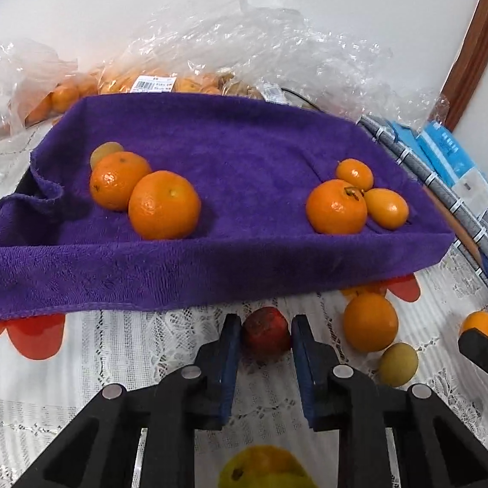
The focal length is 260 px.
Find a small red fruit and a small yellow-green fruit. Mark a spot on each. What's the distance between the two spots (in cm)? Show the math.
Small red fruit: pixel (266, 330), depth ≈ 11.0 cm
Small yellow-green fruit: pixel (398, 363), depth ≈ 11.7 cm
Offset in the image plane ≈ 7.4 cm
Depth offset = 11.7 - 11.0 = 0.7 cm
Distance = sqrt(offset in the image plane^2 + depth offset^2) = sqrt(7.4^2 + 0.7^2) = 7.4 cm
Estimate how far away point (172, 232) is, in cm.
12.7
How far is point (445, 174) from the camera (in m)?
0.29
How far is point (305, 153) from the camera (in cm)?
24.6
